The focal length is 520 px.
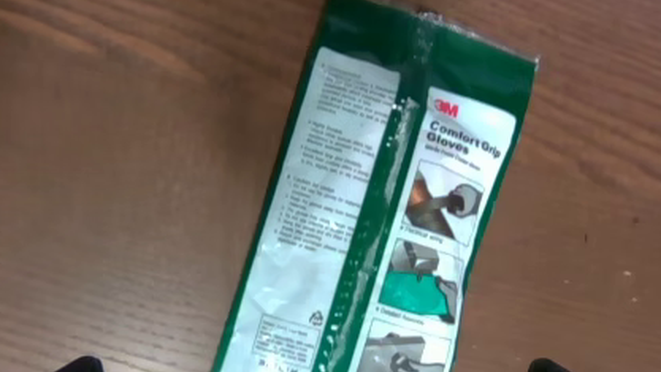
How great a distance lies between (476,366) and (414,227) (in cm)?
10.0

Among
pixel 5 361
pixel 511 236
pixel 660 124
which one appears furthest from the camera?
pixel 660 124

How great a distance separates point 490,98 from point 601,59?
0.093m

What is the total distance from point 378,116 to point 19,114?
0.201 metres

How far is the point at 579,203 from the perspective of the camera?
0.339 meters

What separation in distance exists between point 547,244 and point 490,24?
0.477ft

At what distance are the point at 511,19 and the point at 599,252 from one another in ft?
0.531

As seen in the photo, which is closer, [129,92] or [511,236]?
[129,92]

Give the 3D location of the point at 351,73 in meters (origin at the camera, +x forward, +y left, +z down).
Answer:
(0.305, -0.012, -0.066)

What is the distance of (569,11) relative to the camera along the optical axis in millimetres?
347

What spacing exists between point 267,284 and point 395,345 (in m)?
0.081

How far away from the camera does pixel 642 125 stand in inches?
13.84

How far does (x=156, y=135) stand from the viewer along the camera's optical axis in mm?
292

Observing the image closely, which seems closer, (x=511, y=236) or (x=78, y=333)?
(x=78, y=333)

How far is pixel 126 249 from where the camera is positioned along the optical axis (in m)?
0.284

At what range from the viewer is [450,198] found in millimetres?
304

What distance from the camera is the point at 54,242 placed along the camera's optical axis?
0.277 meters

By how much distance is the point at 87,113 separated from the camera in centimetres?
28.5

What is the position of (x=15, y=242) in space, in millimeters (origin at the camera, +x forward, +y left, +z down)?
(273, 173, 31)

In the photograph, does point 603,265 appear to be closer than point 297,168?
No

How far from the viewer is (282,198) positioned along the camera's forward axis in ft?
0.958

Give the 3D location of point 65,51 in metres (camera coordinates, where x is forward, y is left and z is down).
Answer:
(0.285, 0.149, -0.076)

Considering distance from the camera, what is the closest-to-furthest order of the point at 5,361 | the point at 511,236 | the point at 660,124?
1. the point at 5,361
2. the point at 511,236
3. the point at 660,124
